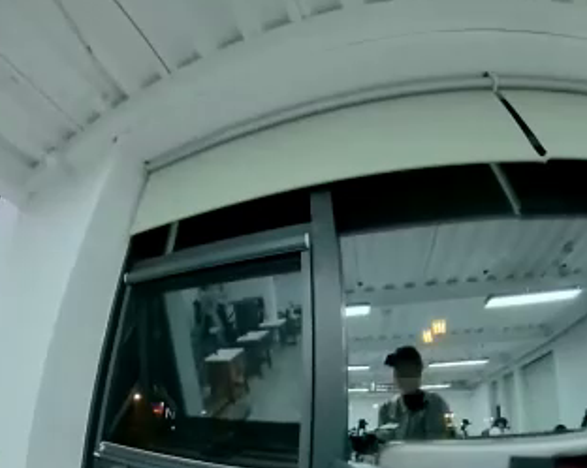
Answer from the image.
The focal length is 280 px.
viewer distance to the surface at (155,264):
112cm
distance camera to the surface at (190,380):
82cm
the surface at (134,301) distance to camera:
109cm
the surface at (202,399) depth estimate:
77cm
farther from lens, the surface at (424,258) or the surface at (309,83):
the surface at (424,258)
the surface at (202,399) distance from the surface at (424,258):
266cm
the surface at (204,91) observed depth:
130cm
